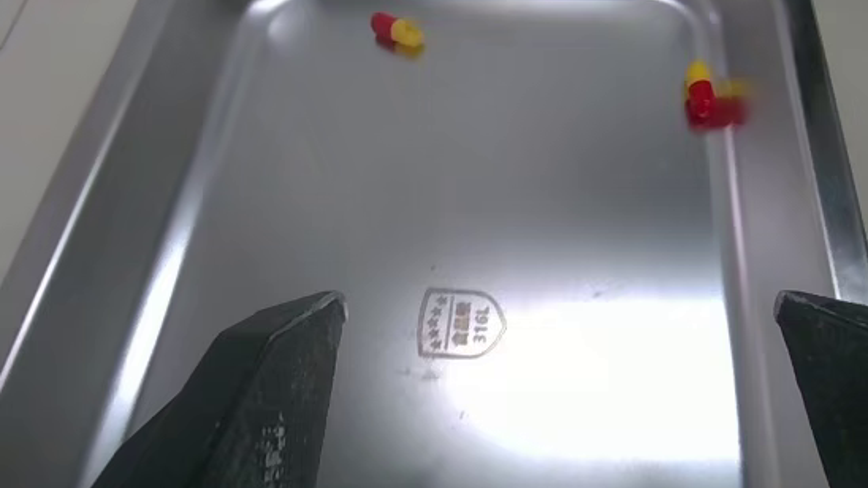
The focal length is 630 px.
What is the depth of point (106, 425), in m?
0.152
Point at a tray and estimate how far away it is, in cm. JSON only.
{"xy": [567, 446], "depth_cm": 15.3}
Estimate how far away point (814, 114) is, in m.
0.168
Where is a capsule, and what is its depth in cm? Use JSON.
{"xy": [392, 29], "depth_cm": 22.1}
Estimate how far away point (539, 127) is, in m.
0.201
